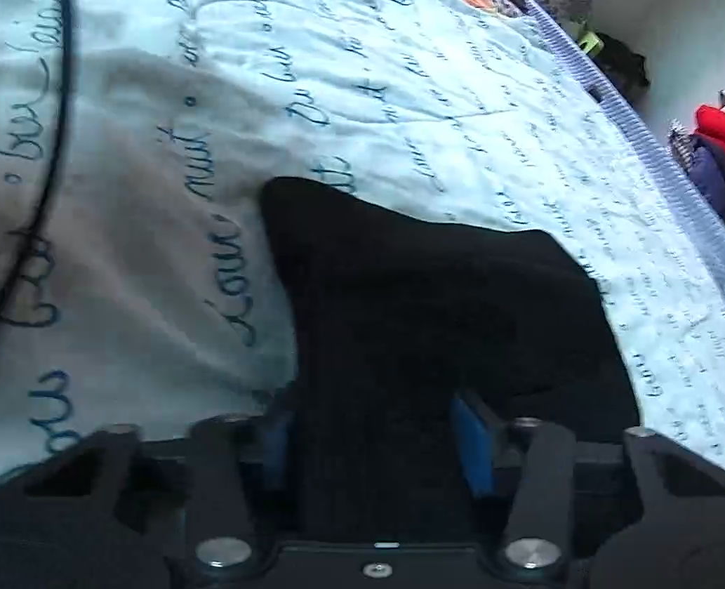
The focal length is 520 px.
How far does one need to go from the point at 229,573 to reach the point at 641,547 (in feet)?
0.163

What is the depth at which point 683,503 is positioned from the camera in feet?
0.194

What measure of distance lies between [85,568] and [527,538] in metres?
0.054

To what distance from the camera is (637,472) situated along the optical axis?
73 millimetres

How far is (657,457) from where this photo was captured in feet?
0.255

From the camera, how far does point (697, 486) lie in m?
0.069

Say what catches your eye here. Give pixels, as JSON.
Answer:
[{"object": "black fabric pants", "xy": [432, 304]}, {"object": "thin black cable", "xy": [64, 107]}]

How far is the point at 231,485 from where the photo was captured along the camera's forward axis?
0.072 meters

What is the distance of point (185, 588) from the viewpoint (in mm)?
51

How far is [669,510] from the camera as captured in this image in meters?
0.058

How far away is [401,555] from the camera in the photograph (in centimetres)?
5.9

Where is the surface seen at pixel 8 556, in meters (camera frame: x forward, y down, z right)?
(0.047, 0.032, -0.044)

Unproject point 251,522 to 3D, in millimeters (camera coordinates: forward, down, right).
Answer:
(64, 30, -15)
